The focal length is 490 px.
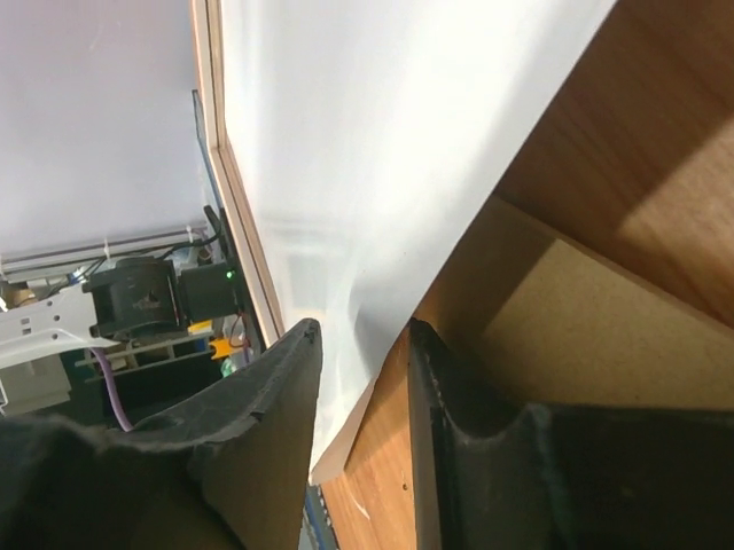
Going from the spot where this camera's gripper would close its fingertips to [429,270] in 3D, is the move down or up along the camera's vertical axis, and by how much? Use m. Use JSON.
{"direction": "up", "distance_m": 0.018}

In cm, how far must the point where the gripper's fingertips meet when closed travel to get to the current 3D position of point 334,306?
6.5

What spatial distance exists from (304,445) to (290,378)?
28mm

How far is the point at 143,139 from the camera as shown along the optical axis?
73.5 cm

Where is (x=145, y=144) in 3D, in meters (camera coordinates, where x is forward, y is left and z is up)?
(0.743, 0.334, 0.196)

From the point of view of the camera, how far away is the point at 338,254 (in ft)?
0.655

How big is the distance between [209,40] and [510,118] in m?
0.384

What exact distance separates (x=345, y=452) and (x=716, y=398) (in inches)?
9.41

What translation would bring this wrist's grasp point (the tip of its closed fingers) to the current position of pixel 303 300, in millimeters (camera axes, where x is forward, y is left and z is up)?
(130, 33, 3)

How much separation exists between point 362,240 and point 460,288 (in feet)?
0.155

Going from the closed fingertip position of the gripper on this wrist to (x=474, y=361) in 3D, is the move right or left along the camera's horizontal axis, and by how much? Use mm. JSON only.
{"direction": "right", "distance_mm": 31}

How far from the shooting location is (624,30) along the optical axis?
0.076 meters

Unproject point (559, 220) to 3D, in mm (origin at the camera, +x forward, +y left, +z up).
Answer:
(98, -39, 11)

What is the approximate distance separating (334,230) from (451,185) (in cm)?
9.6

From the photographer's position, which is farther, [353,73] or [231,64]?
[231,64]

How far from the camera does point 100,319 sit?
500 mm

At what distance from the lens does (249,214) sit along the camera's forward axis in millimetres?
424

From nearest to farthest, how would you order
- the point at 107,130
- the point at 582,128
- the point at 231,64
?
1. the point at 582,128
2. the point at 231,64
3. the point at 107,130

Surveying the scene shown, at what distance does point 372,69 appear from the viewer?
0.143 m

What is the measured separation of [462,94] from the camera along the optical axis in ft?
0.326

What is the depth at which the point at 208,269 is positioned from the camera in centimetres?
54.9

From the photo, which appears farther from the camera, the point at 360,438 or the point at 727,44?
the point at 360,438

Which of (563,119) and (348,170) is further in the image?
(348,170)

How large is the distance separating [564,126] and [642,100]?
0.017 m

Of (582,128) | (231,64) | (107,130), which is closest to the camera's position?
(582,128)

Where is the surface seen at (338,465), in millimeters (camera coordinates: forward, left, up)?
(302, 17, -117)

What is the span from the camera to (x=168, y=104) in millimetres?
704
